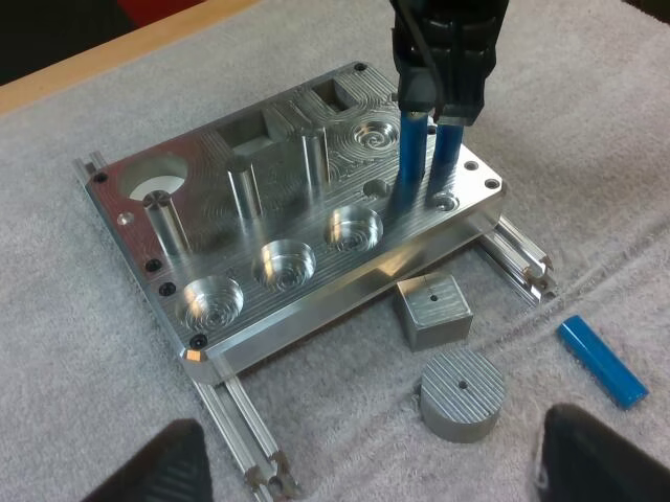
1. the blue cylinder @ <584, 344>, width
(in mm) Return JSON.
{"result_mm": 18}
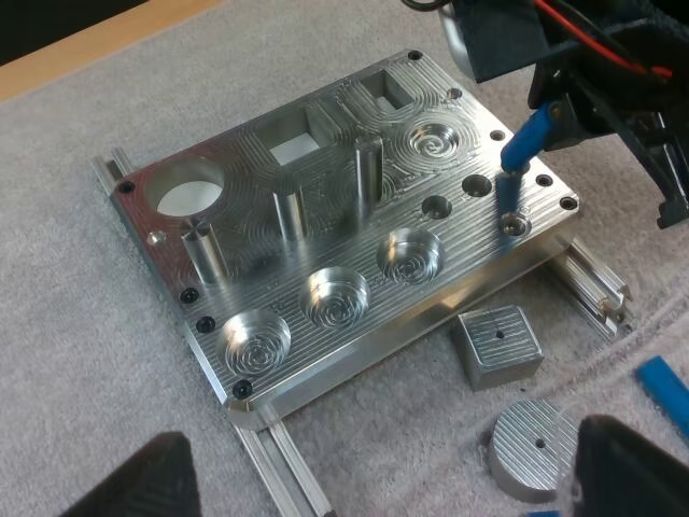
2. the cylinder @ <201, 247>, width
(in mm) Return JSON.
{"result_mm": 17}
